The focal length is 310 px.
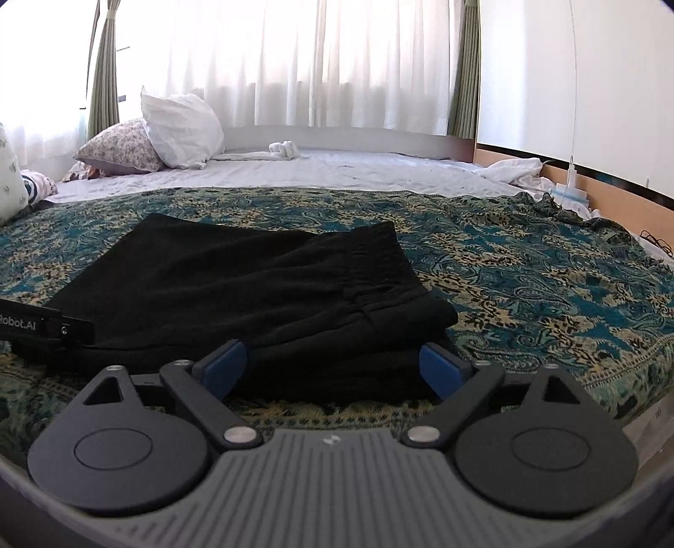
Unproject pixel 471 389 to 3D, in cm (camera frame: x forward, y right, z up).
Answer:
(7.2, 3.6, -3.2)

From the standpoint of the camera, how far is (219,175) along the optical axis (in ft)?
2.963

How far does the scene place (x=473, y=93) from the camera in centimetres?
152.5

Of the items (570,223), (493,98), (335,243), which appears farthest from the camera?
(493,98)

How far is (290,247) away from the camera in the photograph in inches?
12.29

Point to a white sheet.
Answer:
[358, 169]

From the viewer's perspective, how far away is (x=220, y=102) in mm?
1572

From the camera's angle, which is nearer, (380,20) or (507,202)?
(507,202)

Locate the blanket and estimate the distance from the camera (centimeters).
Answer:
[527, 270], 33.2 centimeters

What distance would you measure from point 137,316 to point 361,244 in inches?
7.84

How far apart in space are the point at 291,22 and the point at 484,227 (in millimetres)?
1701

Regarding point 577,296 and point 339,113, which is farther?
point 339,113

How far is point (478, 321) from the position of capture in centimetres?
24.2

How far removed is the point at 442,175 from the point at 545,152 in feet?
1.740

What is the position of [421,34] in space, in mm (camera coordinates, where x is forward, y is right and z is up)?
(1471, 532, 1409)

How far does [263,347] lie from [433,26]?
2.095 meters

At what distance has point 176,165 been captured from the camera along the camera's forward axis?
1.061 meters

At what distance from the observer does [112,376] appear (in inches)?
2.77

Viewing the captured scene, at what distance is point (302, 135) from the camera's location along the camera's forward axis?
168.5cm
